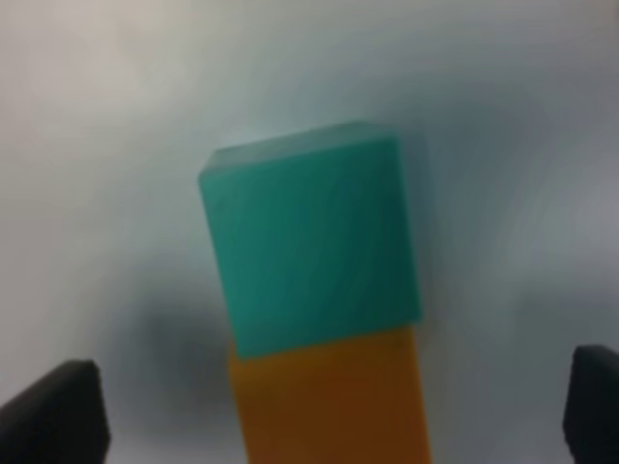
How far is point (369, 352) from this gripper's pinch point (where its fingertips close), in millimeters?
15

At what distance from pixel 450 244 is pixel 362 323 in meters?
0.06

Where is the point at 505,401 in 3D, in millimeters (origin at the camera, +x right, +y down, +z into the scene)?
(64, 53, 189)

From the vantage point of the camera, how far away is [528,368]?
0.615 feet

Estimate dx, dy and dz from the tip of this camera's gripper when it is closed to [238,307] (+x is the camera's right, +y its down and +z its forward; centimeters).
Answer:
(-1.9, -1.6, 0.0)

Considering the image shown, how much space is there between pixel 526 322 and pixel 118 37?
14.3cm

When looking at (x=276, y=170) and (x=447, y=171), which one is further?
(x=447, y=171)

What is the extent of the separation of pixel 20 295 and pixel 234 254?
81 mm

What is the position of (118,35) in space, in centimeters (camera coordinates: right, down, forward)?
(-4.7, -5.0, 14.6)

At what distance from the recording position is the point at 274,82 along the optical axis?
0.15 meters

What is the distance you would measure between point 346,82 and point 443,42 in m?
0.03

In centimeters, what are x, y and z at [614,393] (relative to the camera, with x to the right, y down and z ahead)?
(5.3, 2.7, 10.2)

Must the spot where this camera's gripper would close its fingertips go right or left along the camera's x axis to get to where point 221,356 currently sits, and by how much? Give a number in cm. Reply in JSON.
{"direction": "left", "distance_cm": 3.0}

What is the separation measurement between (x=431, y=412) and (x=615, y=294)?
0.07 m

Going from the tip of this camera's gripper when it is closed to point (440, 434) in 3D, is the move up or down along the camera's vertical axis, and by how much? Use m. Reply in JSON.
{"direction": "down", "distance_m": 0.034}

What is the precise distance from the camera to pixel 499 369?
0.19m

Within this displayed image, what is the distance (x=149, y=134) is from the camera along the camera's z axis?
0.15 metres

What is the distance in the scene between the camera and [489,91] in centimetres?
16.5

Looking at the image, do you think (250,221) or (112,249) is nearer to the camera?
(250,221)

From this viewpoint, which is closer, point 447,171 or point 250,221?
point 250,221

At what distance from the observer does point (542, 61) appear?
16.5cm

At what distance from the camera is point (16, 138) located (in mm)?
151

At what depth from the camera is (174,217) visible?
6.36 inches

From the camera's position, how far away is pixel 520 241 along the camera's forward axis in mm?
177

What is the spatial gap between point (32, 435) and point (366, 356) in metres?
0.07
